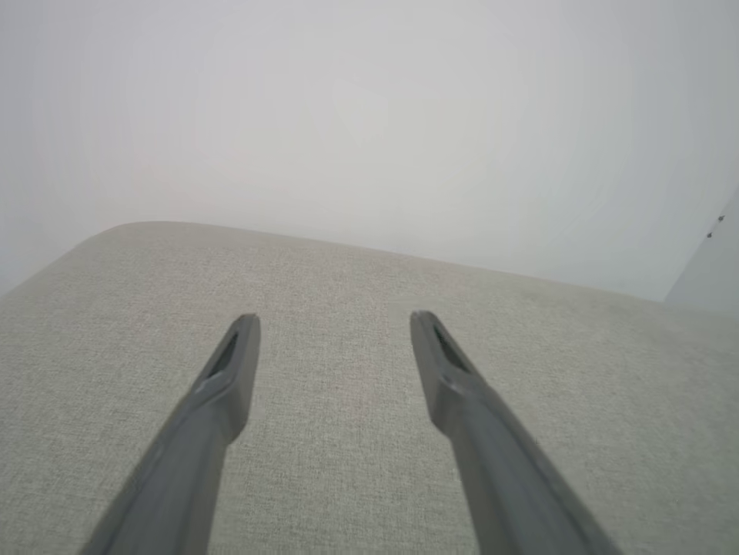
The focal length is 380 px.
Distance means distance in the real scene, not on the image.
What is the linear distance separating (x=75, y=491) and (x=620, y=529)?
32.9 centimetres

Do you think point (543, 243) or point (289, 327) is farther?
point (543, 243)

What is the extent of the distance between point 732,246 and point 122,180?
45.67 inches

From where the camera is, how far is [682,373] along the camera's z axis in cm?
40.7

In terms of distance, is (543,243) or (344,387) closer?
(344,387)

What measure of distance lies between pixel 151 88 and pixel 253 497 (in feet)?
2.06

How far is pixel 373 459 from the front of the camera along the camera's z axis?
0.830ft

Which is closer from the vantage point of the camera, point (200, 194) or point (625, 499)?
point (625, 499)

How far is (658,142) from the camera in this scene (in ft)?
2.21

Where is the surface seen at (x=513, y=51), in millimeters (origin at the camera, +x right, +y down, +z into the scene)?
(216, -344, 583)

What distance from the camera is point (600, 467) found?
28.5cm

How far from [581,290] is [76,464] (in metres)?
0.59

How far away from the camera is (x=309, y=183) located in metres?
0.67

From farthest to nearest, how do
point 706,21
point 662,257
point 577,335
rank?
point 662,257
point 706,21
point 577,335

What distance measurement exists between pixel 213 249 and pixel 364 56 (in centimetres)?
37.2

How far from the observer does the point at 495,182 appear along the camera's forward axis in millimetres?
694

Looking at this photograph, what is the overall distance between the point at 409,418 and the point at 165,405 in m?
0.17

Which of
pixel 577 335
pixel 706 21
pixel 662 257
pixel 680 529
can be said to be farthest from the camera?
pixel 662 257

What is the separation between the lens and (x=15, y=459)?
0.20 meters

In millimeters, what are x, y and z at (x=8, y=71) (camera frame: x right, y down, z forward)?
(-586, -335, 539)

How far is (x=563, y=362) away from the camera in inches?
14.84

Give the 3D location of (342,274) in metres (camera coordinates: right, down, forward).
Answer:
(-0.034, -0.004, 0.450)

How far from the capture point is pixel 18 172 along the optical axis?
627mm
